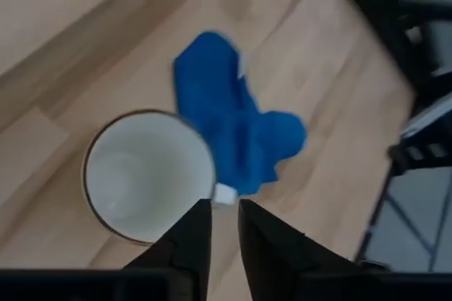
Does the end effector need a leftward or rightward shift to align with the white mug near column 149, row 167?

left

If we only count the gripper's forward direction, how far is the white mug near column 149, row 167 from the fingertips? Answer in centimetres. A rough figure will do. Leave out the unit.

9

